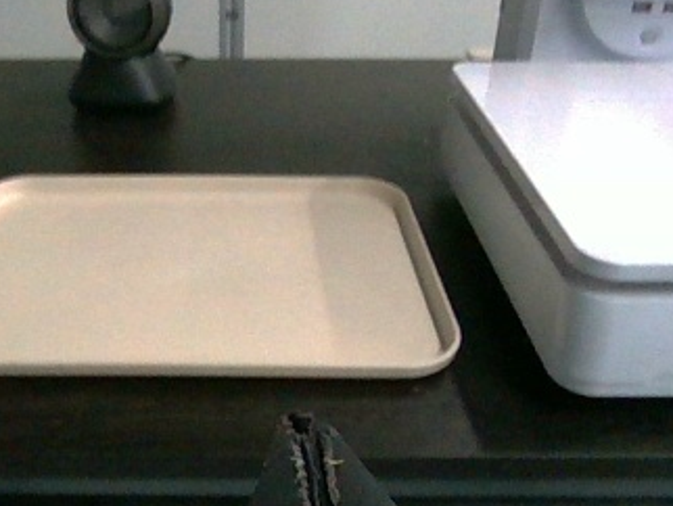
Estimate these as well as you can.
> Estimate the distance between the camera and the surface at (408, 208). Give it in millimetres.
585mm
> How far away does the surface at (105, 410) sit from the point where this was shot, in millimetres?
410mm
> How far is the surface at (118, 375) from me, looking through this camera, in millimetres?
433mm
> I want to know how far the surface at (630, 323) is from the surface at (105, 410). Give it in millimetres.
252mm
> Can you tell me whether the surface at (379, 182) or the surface at (663, 377) is closer to the camera?
The surface at (663, 377)
> The surface at (145, 226) — depth, in millimetres?
569mm
> quick q: the surface at (630, 323) under 650mm from the cam?
Yes
